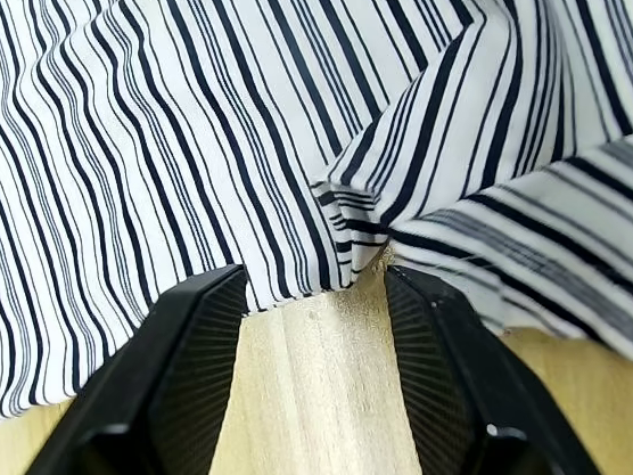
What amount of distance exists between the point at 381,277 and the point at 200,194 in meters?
0.080

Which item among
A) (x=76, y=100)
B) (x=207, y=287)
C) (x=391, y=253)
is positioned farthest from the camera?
(x=76, y=100)

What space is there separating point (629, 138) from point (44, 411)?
24.9 centimetres

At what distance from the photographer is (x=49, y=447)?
49mm

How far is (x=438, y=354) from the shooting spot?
59 mm

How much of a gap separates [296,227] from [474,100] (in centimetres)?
7.1

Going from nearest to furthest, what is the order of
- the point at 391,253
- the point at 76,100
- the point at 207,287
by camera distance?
the point at 207,287 → the point at 391,253 → the point at 76,100

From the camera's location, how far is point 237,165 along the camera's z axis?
13.8cm

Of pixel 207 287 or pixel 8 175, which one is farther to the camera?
pixel 8 175

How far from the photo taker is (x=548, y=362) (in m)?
0.100

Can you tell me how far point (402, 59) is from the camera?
11.8 centimetres

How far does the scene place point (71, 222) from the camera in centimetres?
16.1

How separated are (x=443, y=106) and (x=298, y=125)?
51 millimetres

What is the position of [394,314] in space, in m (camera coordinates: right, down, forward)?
(0.021, 0.021, 0.092)

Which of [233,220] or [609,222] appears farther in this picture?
[233,220]

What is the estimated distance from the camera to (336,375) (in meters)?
0.121

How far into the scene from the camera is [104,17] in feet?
0.535

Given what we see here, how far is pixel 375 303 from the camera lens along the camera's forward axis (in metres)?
0.118

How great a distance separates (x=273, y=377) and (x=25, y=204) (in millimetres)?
147

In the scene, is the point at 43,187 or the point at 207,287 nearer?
the point at 207,287

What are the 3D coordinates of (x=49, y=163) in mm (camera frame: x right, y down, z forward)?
(-125, -34, 167)

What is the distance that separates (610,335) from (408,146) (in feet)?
0.268

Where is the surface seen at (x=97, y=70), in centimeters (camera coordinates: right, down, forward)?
(-9.8, -7.5, 16.2)
